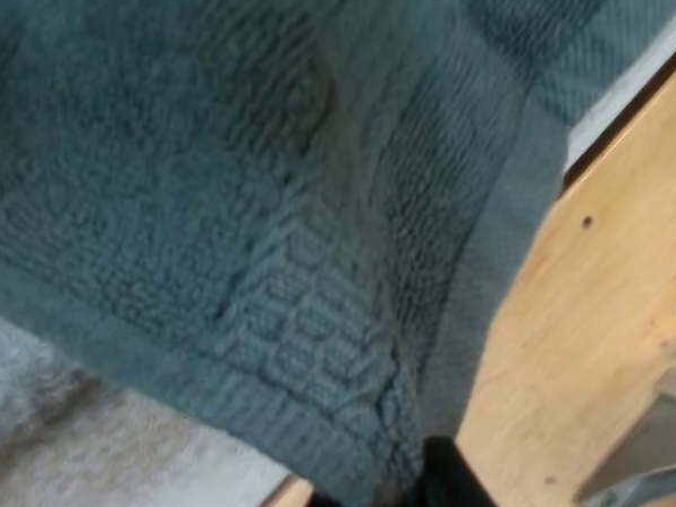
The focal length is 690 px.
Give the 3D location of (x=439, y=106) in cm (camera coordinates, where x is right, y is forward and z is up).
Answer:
(1.8, 12.6, 2.7)

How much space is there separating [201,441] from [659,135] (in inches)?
6.90

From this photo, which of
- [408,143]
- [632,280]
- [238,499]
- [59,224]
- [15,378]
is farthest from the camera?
[632,280]

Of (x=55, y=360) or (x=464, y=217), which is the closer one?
(x=464, y=217)

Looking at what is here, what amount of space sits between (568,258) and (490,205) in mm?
110

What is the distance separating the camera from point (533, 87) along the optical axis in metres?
0.14

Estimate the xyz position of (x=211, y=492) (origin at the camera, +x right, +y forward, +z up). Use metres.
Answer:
(-0.035, 0.192, -0.066)

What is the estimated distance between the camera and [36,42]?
90mm

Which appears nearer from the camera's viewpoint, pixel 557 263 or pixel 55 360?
pixel 55 360

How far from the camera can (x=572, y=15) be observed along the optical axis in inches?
5.44

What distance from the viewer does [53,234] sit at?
0.290ft

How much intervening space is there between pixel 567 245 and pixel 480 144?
0.365 feet

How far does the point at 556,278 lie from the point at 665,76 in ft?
0.24

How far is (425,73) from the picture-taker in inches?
4.87

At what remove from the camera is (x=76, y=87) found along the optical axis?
0.09 m

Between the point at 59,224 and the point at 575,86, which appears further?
the point at 575,86

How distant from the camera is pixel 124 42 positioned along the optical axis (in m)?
0.09

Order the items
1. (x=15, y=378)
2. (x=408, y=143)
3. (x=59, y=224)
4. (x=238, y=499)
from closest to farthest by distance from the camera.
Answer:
(x=59, y=224) < (x=408, y=143) < (x=15, y=378) < (x=238, y=499)

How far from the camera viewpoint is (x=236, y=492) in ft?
0.64

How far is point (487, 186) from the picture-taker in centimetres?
13.3

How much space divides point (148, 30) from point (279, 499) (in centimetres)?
15.1

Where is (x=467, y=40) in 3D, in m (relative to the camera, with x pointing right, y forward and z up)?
(0.024, 0.129, 0.039)
